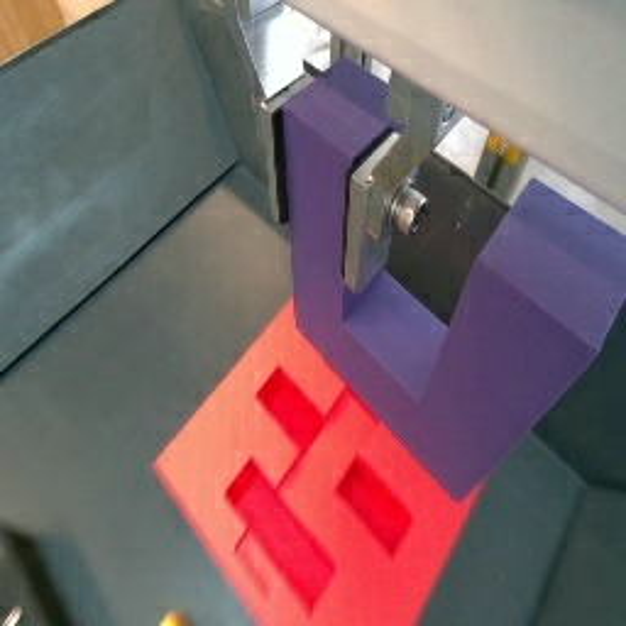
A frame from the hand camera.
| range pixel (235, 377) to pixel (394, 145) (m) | 0.300 |
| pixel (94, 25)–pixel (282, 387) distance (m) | 0.419 |
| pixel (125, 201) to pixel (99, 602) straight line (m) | 0.349 |
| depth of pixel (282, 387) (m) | 0.420 |
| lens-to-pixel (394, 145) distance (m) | 0.111 |
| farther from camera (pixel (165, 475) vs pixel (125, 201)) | pixel (125, 201) |
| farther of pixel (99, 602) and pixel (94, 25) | pixel (94, 25) |
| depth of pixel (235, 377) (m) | 0.382 |
